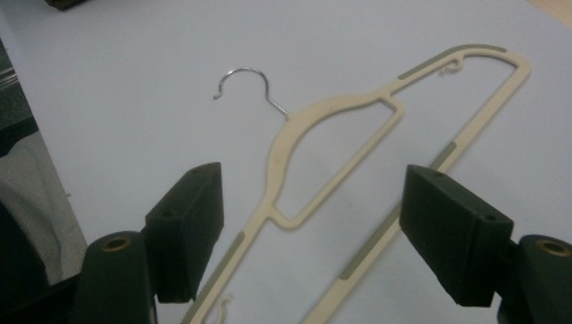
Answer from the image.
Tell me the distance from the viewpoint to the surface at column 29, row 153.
approximately 13.4 inches

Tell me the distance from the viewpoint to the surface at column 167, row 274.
approximately 2.7 inches

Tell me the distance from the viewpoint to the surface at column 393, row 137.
approximately 10.1 inches

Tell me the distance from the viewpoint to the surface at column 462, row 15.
approximately 12.6 inches

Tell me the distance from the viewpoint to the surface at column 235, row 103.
approximately 10.8 inches

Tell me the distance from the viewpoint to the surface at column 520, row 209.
approximately 8.9 inches

